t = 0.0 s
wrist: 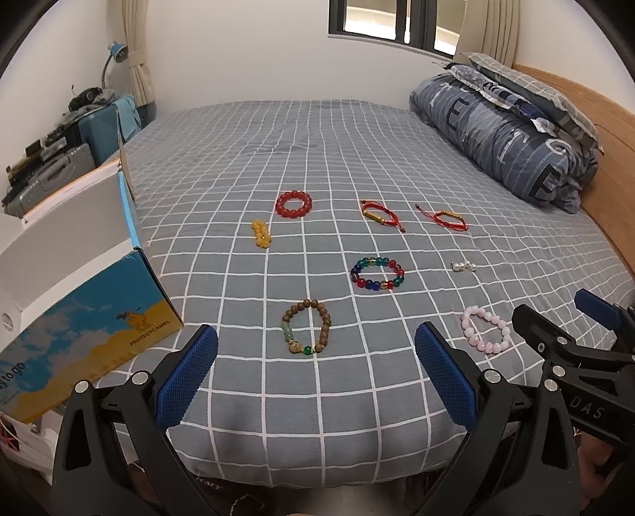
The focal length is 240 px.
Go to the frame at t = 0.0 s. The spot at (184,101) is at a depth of 0.969 m.
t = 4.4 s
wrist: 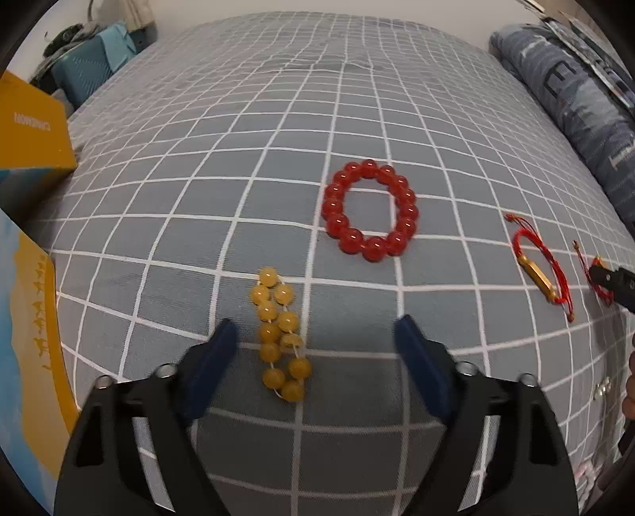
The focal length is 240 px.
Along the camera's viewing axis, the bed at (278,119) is 0.212 m out.
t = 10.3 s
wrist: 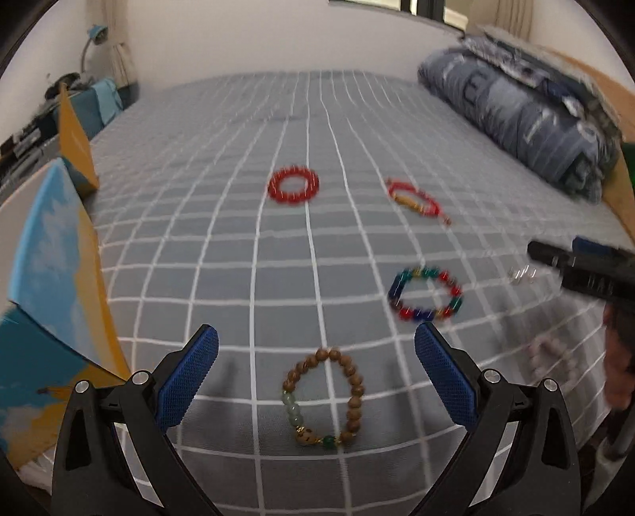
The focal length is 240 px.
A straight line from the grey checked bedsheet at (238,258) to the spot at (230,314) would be 0.054 m long.
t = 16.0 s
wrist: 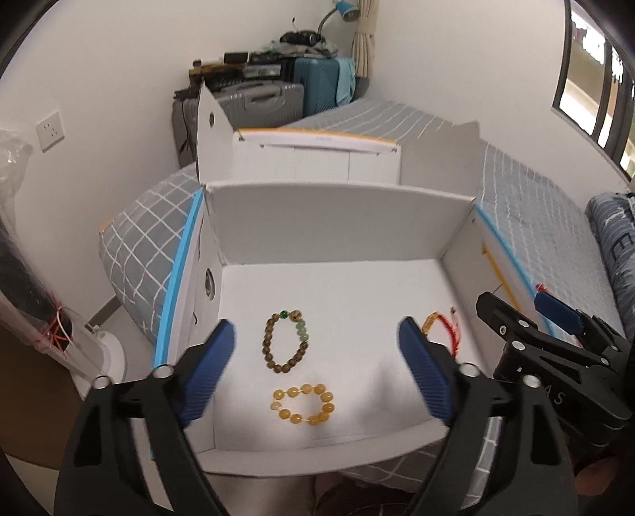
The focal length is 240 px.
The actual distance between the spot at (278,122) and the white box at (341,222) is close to 0.683 m.
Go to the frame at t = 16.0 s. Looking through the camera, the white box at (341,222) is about 0.275 m away.
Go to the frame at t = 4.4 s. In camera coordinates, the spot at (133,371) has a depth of 0.094 m.
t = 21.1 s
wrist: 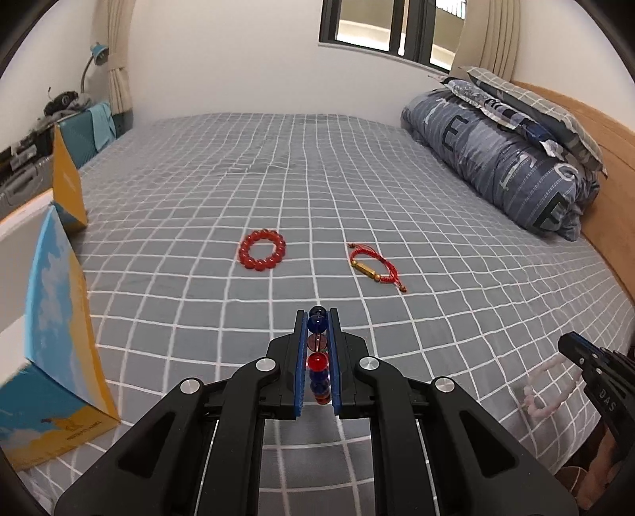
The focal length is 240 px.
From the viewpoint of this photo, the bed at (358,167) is 0.670 m away.
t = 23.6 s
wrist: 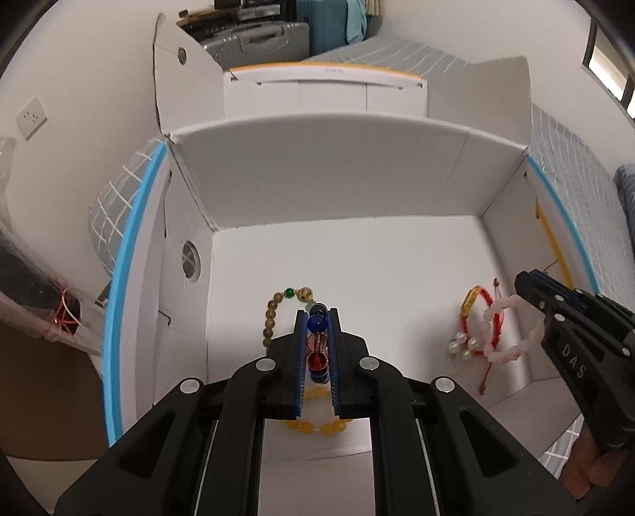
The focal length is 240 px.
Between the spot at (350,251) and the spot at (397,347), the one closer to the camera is the spot at (397,347).
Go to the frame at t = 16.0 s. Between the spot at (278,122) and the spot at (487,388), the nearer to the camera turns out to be the spot at (487,388).
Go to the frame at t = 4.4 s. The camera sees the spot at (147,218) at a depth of 0.144 m.
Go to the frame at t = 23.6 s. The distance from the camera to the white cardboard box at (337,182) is 0.202 m.
